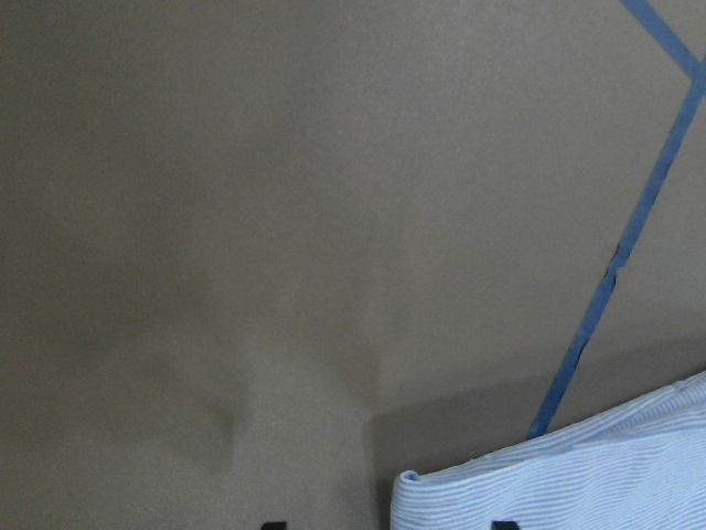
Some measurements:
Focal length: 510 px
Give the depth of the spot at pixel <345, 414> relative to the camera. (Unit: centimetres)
20.0 centimetres

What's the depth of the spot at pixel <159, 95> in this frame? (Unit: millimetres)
156 millimetres

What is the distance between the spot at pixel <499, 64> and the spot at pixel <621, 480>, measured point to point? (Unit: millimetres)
203 millimetres

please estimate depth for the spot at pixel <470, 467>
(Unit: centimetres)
21.5 centimetres

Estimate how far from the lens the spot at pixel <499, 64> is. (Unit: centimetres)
19.8 centimetres

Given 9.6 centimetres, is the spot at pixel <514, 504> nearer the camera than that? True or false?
false

